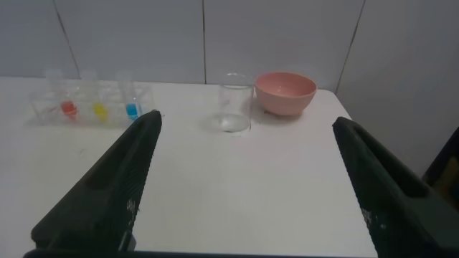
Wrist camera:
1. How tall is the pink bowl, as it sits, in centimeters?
7.5 centimeters.
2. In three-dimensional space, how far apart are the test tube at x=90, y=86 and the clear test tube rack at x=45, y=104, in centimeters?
13.4 centimeters.
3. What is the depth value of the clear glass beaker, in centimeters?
53.6 centimeters.
